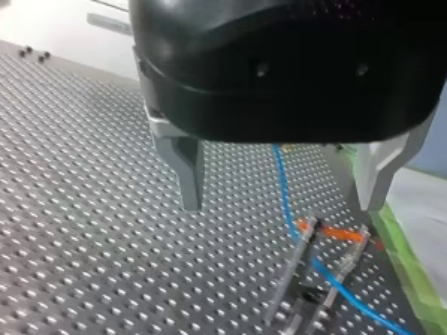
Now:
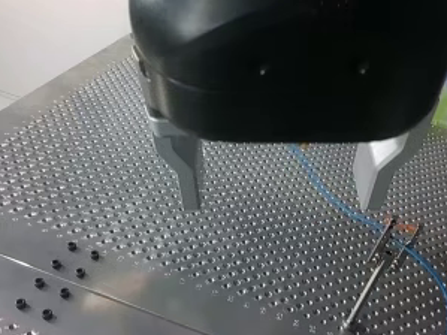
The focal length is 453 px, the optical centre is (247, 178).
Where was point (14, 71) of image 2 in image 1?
out of view
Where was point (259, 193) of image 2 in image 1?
[55, 221]
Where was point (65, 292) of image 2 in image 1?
out of view
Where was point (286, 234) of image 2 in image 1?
[104, 285]
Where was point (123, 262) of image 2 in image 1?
out of view
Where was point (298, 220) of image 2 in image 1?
[127, 259]
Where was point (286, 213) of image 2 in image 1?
[105, 249]
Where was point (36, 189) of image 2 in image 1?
out of view
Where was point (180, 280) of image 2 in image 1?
out of view
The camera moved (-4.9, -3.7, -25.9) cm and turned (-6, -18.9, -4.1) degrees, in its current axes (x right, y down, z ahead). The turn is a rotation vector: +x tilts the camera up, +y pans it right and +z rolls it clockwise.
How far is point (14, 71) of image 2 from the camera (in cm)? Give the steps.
In image 1: out of view, so can't triangulate
Estimated depth ≈ 199.3 cm
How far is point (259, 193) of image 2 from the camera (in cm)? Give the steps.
In image 1: (55, 221)
Lens distortion: small
Corrected for the turn = (55, 221) rotated by (6, 18.9, 4.1) degrees = (214, 164)
Shift in x = 214 - 259 = -45 px
Pixels from centre = 214 - 247 = -33 px
Depth = (focal length × move right - pixels from centre × move ahead) / shift = (453 × (-4.9) - (-33) × (-25.9)) / (-45) = (-2219.7 - 854.7) / (-45) = -3074.4 / (-45) = 68.3 cm
